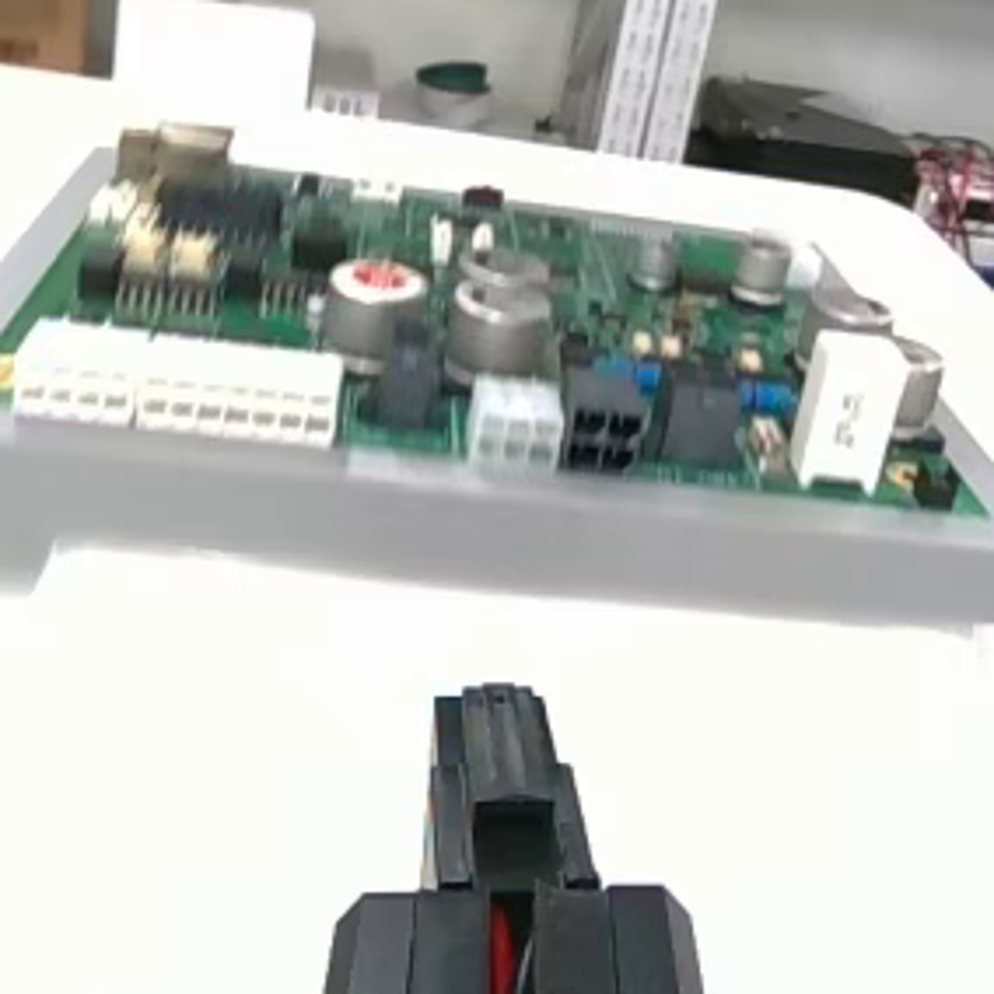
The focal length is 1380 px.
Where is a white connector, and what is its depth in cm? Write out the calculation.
Location: (505, 421)
Edge pixels: (470, 423), (561, 423)
Span in pixels = 561 - 470 = 91 px
Physical span ≈ 1.5 cm
Depth = focal length × physical span / span in pixels = 1380 × 1.5 / 91 = 22.7 cm
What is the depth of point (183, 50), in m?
2.550
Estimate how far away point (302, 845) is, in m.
0.277
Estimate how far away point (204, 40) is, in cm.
254.9
